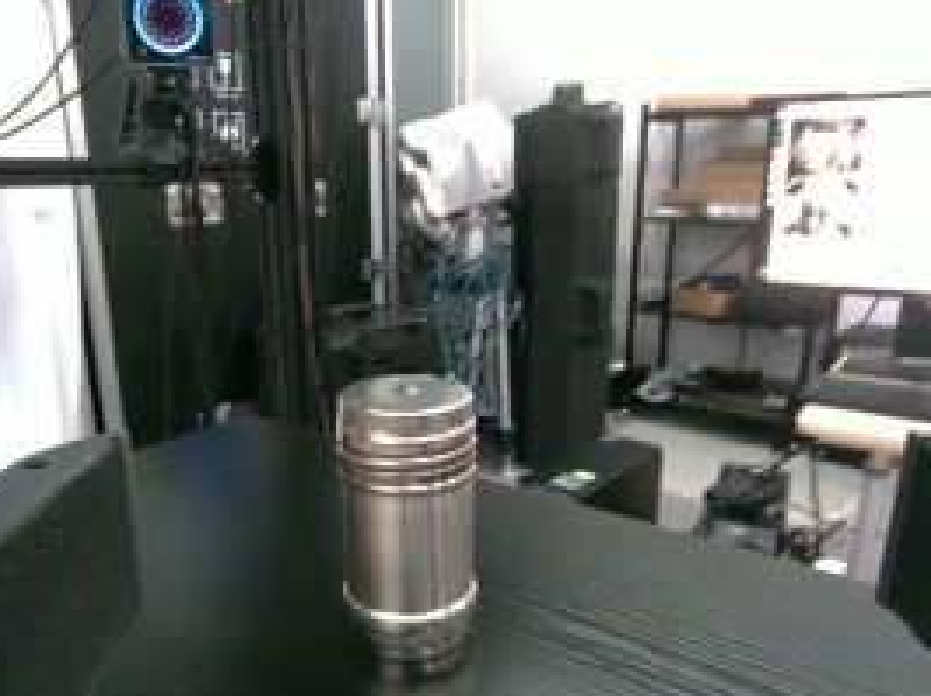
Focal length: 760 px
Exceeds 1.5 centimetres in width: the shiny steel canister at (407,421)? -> yes
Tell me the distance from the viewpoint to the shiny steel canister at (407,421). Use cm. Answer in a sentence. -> Seen from the camera, the shiny steel canister at (407,421) lies at a depth of 20.7 centimetres.
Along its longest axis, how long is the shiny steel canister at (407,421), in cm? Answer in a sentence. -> In the real world, the longest dimension of the shiny steel canister at (407,421) is about 8.4 centimetres.
